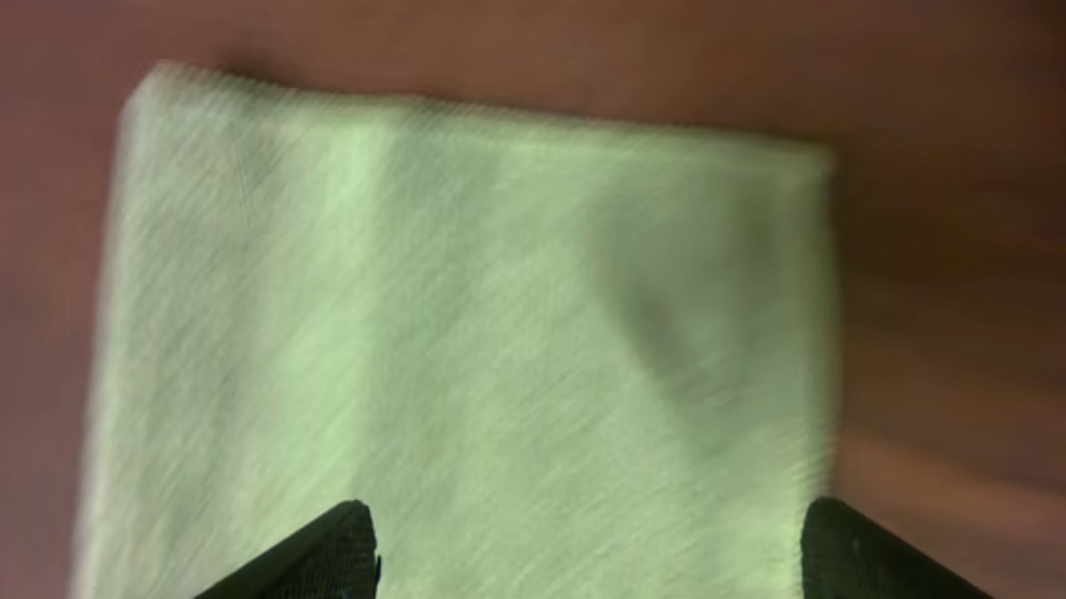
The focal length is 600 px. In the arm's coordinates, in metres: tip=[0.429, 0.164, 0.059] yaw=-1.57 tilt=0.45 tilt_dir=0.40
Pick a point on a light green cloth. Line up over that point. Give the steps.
Light green cloth: at (466, 317)
Where the gripper would land: (627, 451)
Offset right in the image ≈ -0.046 m
Offset up in the image ≈ 0.035 m
Image right, in the arm's axes = (cos(yaw), sin(yaw)) = (cos(-1.57), sin(-1.57)) = (0.001, -1.000)
Image up, in the arm's axes = (-sin(yaw), cos(yaw)) = (1.000, 0.001)
Move = offset right × image right + offset up × image up = -0.046 × (0.001, -1.000) + 0.035 × (1.000, 0.001) = (0.035, 0.046) m
Goal = tip + move = (0.429, 0.164) + (0.035, 0.046) = (0.464, 0.210) m
Length of the move = √(0.035² + 0.046²) = 0.058 m
Already lined up (within 0.02 m)? 0.058 ≥ 0.02, so no
